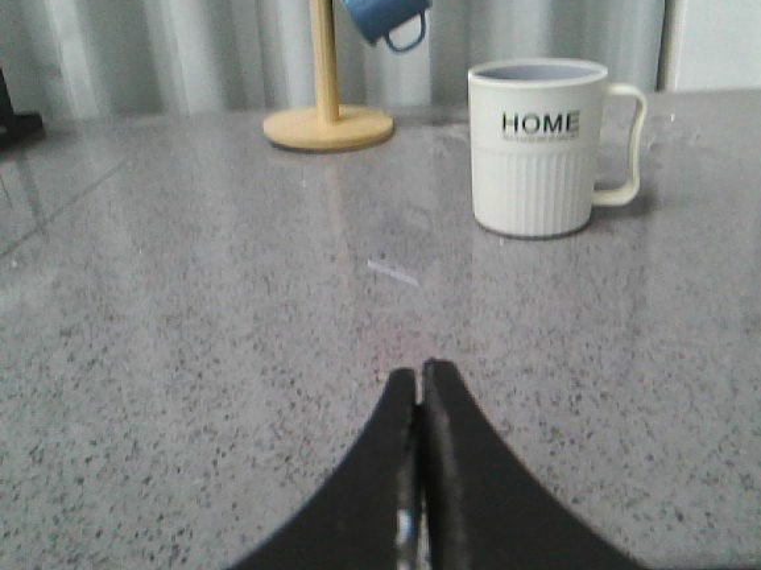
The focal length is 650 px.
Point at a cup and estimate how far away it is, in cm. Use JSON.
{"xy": [534, 108], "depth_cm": 36.8}
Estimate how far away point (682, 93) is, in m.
0.768
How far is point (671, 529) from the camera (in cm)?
20.3
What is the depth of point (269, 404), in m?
0.264
